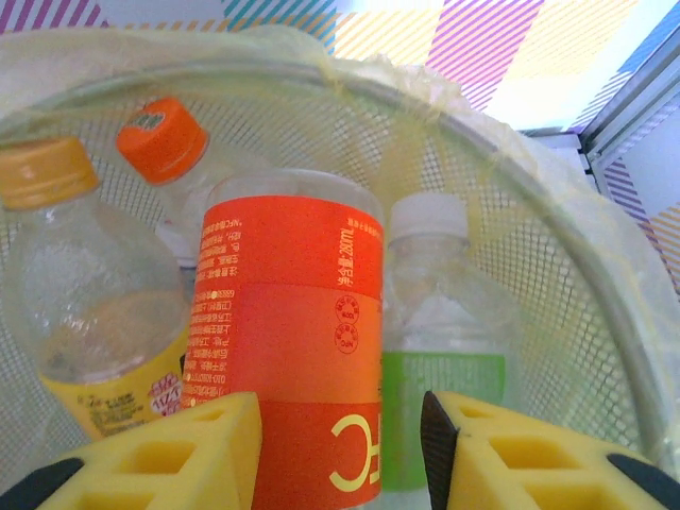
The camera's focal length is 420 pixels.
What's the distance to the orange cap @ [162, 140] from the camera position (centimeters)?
15.1 cm
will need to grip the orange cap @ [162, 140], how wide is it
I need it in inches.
1.1 in
